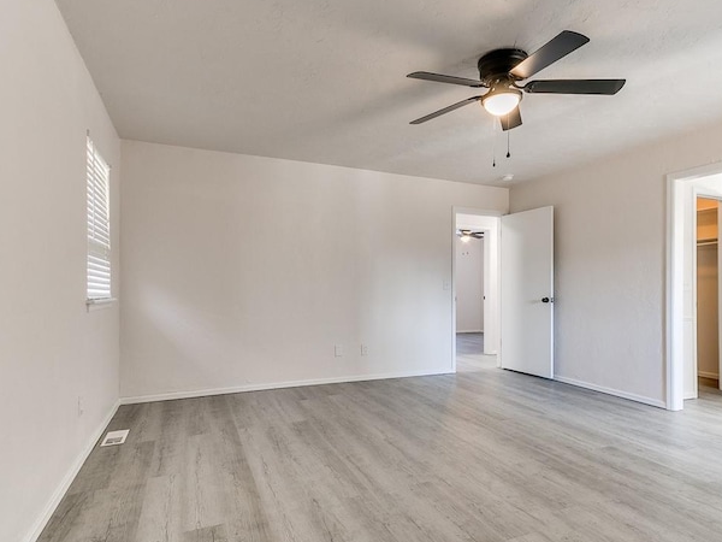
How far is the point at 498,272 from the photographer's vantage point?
584 centimetres

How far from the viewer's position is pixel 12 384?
161cm

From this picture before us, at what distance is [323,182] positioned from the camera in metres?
4.73

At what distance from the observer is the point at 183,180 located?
416 centimetres

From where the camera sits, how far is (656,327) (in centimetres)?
383

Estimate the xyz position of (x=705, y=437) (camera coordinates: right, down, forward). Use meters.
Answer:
(2.60, 1.26, 3.03)

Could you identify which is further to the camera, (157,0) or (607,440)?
(607,440)

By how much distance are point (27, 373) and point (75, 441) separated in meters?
0.96

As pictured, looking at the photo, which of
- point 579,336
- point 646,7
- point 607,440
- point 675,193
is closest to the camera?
point 646,7

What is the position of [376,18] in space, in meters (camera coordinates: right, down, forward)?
(0.08, -1.28, 2.08)

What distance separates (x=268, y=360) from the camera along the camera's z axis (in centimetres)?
443

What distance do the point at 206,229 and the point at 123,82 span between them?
1653mm

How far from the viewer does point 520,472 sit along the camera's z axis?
2455 millimetres

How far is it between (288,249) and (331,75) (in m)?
2.24

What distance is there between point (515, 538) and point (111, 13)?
10.5ft

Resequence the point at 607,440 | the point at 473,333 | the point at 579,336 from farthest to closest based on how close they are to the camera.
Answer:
1. the point at 473,333
2. the point at 579,336
3. the point at 607,440

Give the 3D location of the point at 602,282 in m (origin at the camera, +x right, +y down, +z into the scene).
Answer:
(2.60, 0.12, 4.35)

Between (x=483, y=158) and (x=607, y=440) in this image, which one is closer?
(x=607, y=440)

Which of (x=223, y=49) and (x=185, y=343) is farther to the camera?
(x=185, y=343)

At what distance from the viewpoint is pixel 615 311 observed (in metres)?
4.21

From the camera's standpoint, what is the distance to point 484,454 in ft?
8.92

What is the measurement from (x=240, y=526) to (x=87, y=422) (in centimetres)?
148

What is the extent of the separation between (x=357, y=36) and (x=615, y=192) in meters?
3.37
